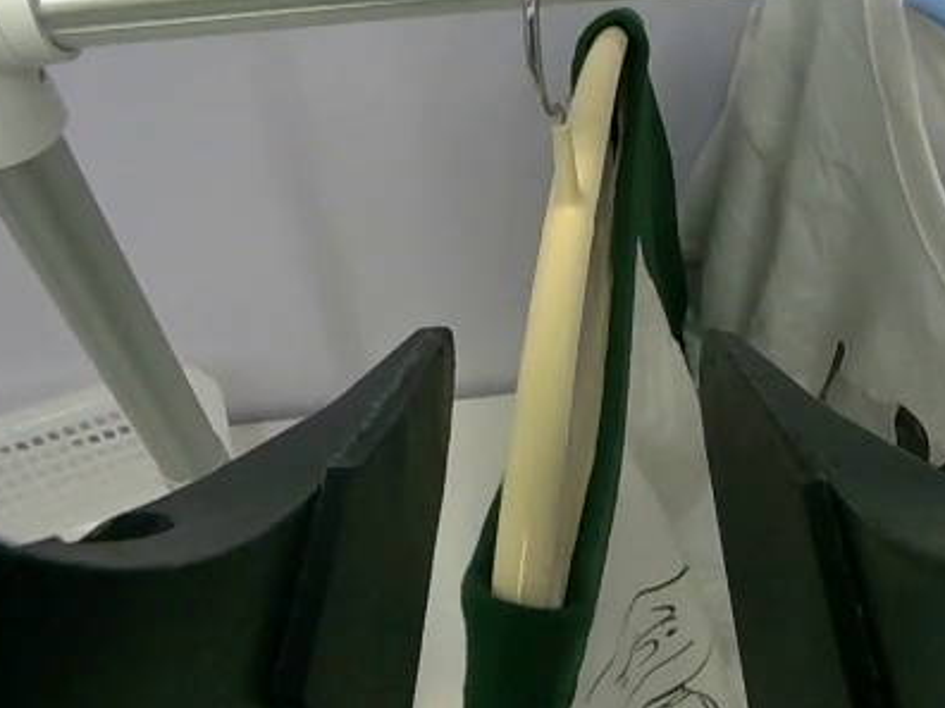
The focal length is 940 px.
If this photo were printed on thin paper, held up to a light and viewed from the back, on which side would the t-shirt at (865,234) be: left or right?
left

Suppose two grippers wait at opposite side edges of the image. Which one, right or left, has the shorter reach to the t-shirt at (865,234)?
right

